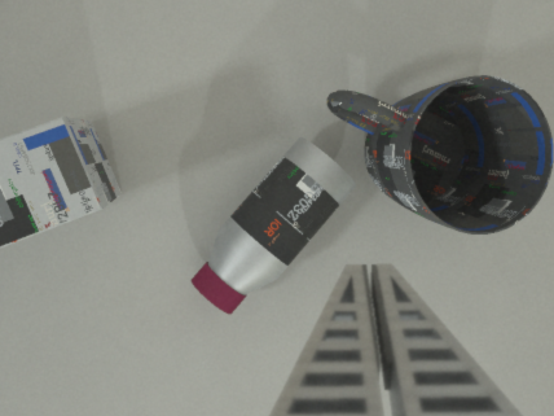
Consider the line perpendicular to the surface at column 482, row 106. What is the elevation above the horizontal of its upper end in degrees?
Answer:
4°
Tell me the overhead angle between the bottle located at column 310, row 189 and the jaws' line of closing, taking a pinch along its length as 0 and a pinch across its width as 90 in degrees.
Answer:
48°
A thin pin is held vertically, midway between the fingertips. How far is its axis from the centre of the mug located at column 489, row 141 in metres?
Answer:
0.107 m
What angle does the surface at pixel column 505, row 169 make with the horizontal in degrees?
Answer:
87°
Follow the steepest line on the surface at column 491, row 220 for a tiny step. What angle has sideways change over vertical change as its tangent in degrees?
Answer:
1°
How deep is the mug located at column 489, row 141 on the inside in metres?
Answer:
0.086 m
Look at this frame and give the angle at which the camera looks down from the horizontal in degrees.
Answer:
79°
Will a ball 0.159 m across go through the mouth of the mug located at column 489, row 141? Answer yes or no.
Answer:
no
